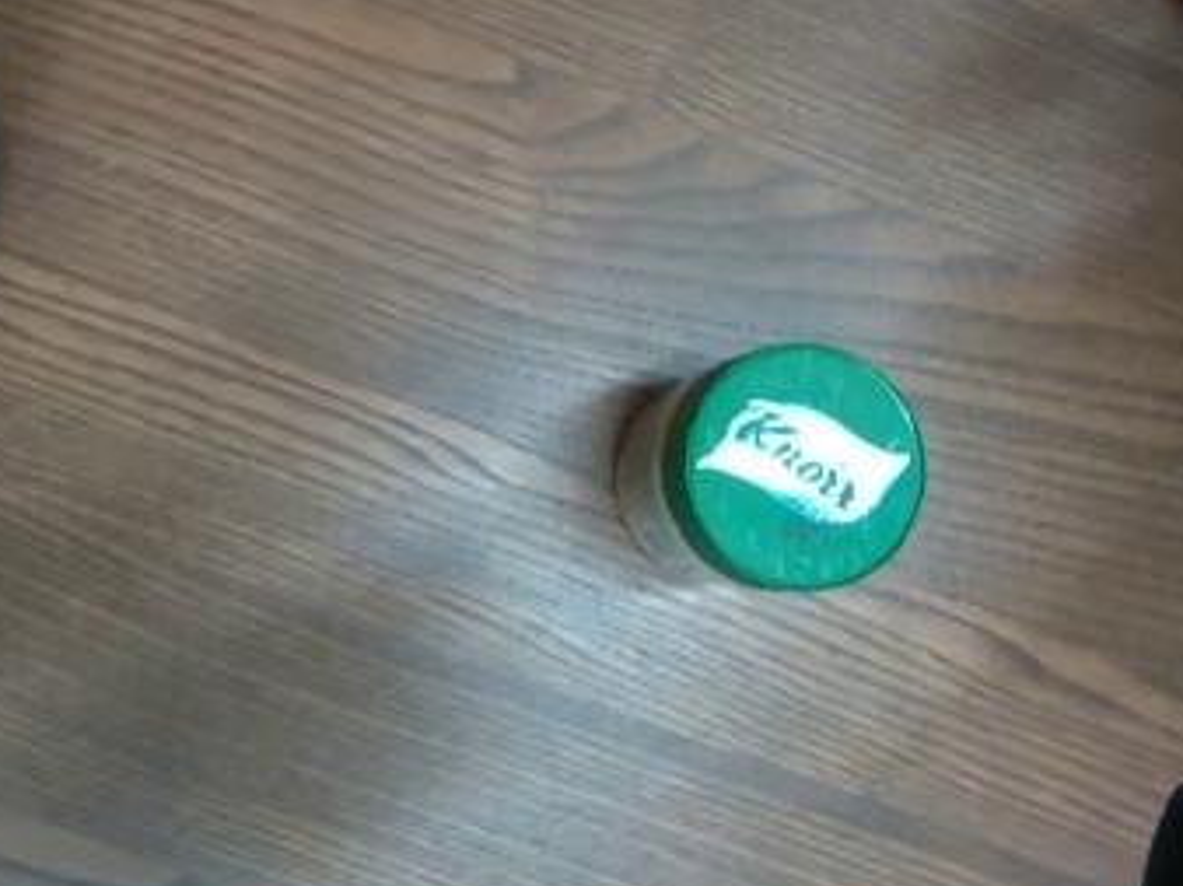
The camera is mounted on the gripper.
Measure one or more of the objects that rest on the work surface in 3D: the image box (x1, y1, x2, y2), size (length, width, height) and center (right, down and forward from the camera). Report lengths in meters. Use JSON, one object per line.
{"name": "green lid jar", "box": [616, 343, 928, 592], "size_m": [0.070, 0.062, 0.087], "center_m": [0.044, 0.009, 0.342]}

